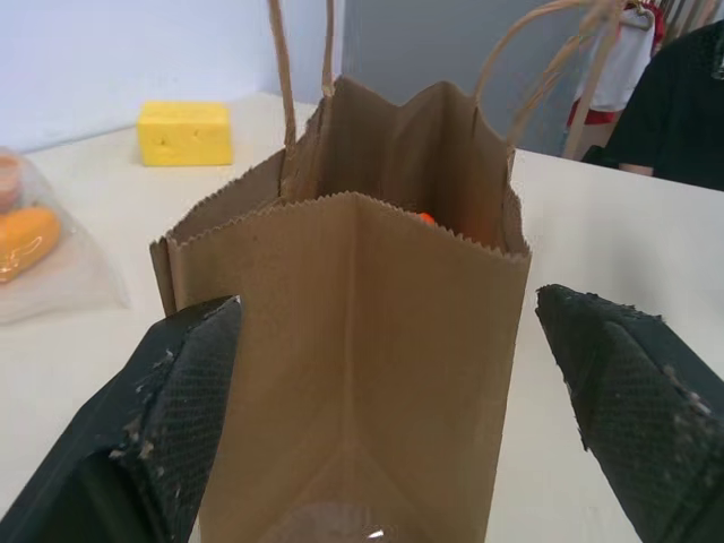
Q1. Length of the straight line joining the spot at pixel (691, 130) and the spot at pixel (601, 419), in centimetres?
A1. Around 101.8 centimetres

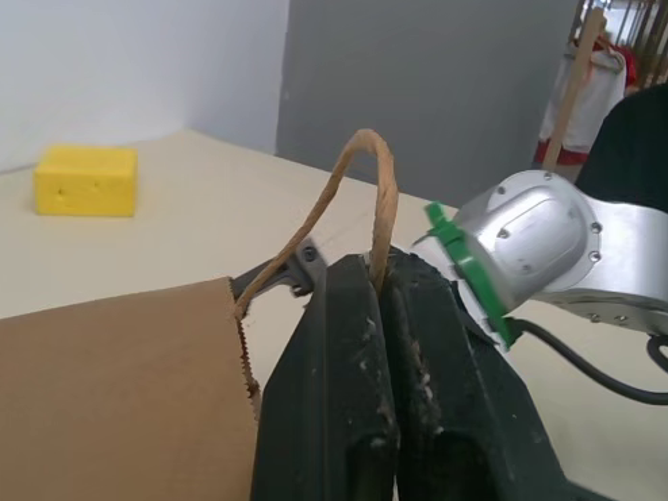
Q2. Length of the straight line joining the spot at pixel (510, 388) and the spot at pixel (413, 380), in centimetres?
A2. Around 1.3 centimetres

